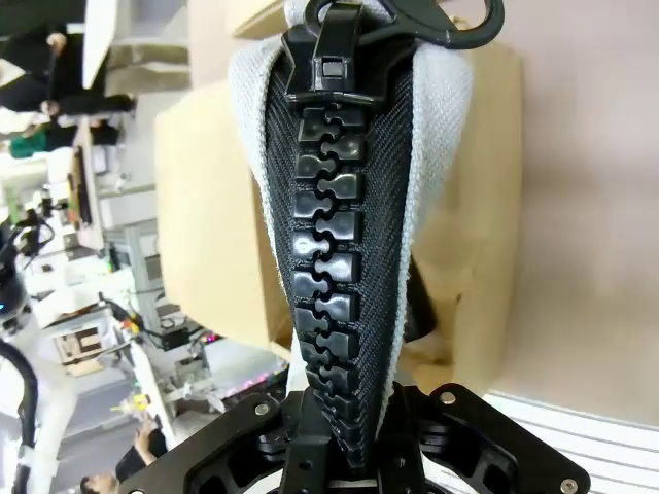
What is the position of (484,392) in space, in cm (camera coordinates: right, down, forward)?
(11.3, 10.1, 24.7)

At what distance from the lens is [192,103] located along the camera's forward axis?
331 mm

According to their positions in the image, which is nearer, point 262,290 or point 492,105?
point 492,105

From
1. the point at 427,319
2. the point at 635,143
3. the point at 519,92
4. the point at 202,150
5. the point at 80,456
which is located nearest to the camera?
the point at 635,143

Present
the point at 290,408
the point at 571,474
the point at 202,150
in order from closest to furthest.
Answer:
the point at 571,474, the point at 290,408, the point at 202,150

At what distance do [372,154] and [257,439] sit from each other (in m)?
0.078

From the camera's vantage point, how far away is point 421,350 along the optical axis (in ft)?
1.019

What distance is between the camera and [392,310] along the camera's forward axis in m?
0.076

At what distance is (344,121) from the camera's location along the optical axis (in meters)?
0.070

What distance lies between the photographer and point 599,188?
0.184 m

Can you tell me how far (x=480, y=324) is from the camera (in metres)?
0.204

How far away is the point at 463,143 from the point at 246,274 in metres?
0.217

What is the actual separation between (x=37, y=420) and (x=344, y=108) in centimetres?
52.3

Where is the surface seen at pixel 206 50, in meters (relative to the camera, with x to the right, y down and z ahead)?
(-0.175, -0.289, 0.464)

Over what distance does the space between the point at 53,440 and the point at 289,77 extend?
1.785ft

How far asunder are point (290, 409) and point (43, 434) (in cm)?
47.9

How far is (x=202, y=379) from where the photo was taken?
190.5cm

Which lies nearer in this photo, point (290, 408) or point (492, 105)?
point (290, 408)

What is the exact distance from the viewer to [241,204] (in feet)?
1.010

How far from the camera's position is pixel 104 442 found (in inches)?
153.13

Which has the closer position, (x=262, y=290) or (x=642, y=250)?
(x=642, y=250)

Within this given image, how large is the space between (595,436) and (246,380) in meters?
2.012

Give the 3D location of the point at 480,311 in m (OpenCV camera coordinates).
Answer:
(0.085, 0.033, 0.200)
